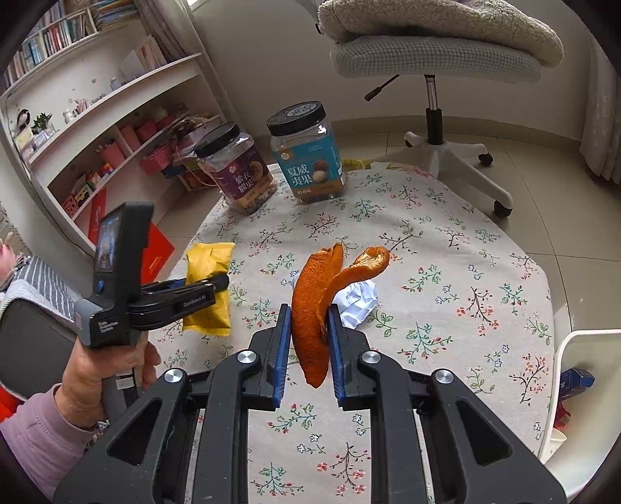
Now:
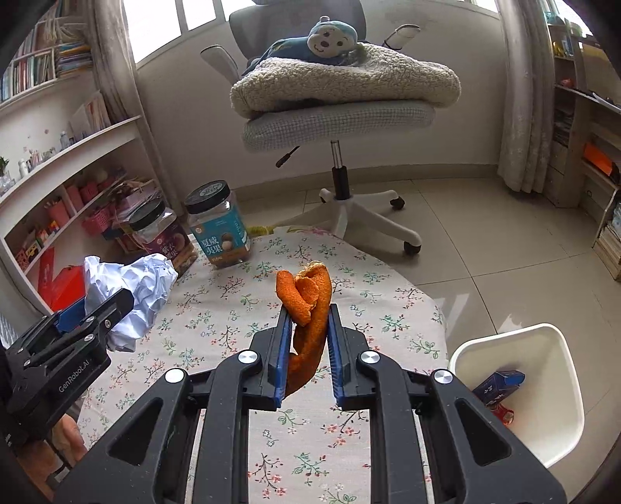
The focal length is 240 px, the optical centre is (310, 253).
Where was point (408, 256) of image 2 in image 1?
[497, 218]
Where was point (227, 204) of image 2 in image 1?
[322, 128]
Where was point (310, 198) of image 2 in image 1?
[393, 141]
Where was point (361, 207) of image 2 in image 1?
[454, 155]
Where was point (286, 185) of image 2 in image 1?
[366, 124]
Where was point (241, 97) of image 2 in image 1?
[333, 15]
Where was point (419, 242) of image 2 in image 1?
[511, 205]
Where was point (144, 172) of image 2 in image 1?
[209, 108]
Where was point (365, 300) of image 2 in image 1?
[484, 261]
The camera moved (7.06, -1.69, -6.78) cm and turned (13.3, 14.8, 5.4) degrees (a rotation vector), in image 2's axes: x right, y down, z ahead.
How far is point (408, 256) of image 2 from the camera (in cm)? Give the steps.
In image 1: (497, 218)
Lens distortion: too large to triangulate
Estimated depth ≈ 78.3 cm
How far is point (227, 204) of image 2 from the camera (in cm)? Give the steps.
In image 1: (322, 128)
Lens distortion: too large to triangulate
Estimated depth ≈ 42.1 cm
